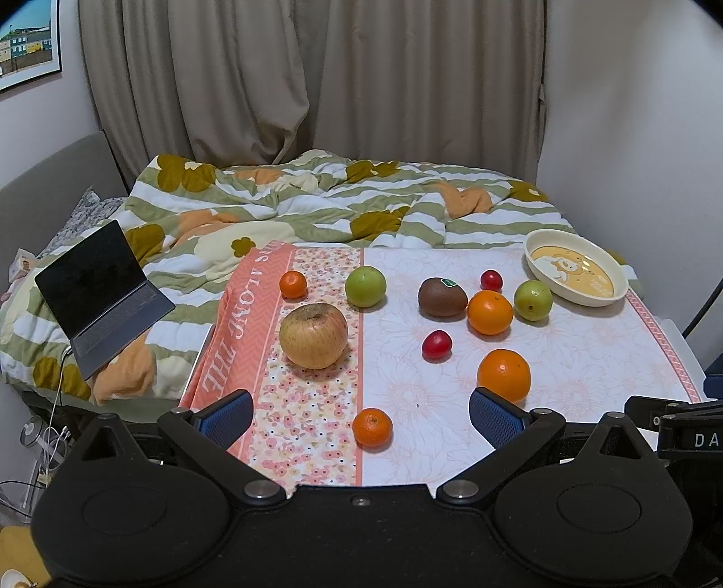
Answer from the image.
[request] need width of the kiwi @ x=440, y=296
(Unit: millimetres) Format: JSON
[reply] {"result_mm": 61}
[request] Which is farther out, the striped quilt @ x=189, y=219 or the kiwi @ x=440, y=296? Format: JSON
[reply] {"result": "striped quilt"}
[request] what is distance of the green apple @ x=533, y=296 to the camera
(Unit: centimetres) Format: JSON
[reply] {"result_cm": 38.9}
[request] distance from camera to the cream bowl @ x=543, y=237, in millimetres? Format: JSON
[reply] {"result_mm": 532}
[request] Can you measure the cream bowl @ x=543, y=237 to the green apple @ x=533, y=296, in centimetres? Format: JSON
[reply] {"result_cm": 21.3}
